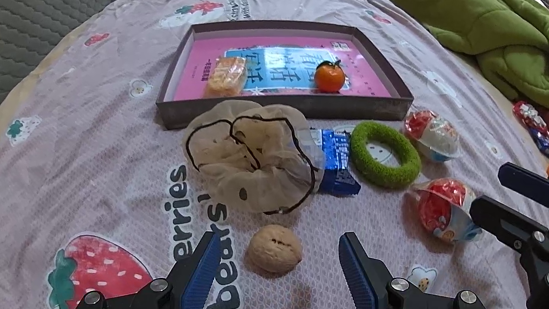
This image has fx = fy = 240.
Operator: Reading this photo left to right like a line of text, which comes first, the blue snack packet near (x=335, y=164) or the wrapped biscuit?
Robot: the wrapped biscuit
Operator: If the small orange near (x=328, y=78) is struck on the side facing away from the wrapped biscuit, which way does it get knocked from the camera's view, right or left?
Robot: left
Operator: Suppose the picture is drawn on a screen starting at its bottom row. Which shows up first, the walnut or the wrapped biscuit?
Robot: the walnut
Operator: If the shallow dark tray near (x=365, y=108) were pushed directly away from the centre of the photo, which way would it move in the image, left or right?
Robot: right
